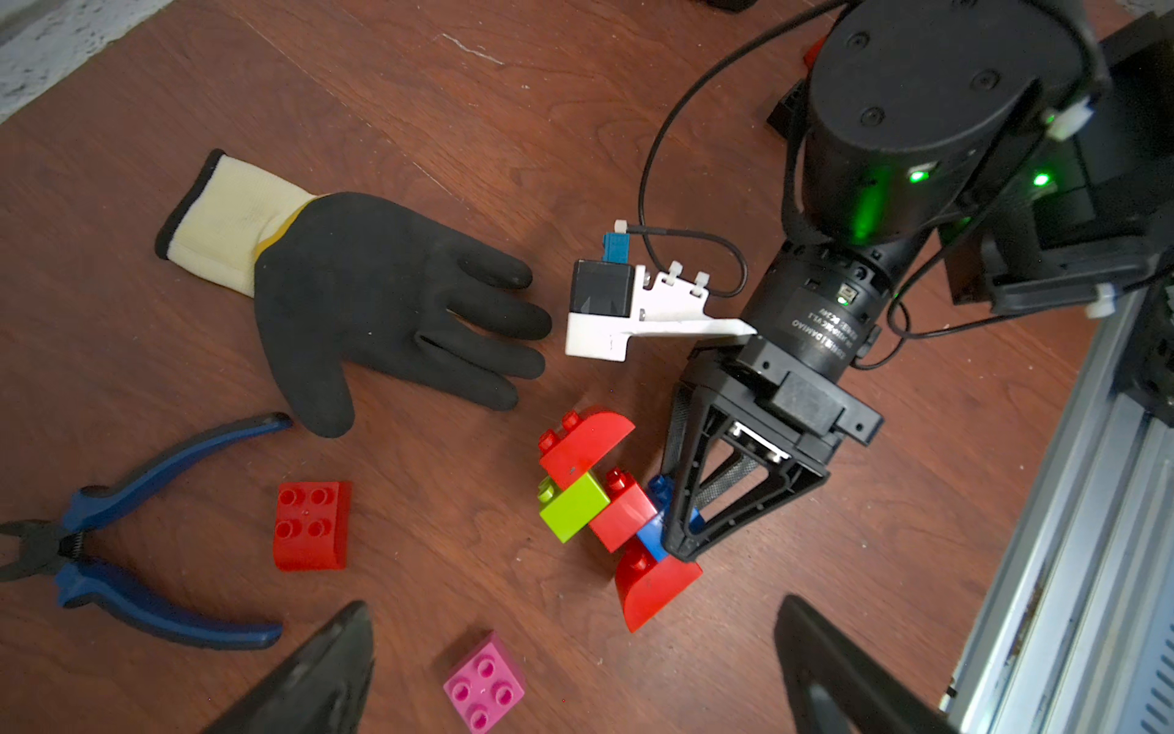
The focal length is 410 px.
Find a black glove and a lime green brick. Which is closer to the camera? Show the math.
Black glove: at (381, 298), depth ≈ 25.6 cm
Lime green brick: at (573, 515), depth ≈ 21.2 cm
Depths: 21.2 < 25.6
Closer to the camera: lime green brick
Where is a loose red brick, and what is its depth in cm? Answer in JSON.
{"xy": [310, 523], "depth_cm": 22.8}
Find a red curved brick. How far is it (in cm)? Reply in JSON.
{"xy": [585, 442], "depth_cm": 21.2}
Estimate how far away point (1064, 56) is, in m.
0.121
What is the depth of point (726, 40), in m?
0.356
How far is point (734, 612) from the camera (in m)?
0.262
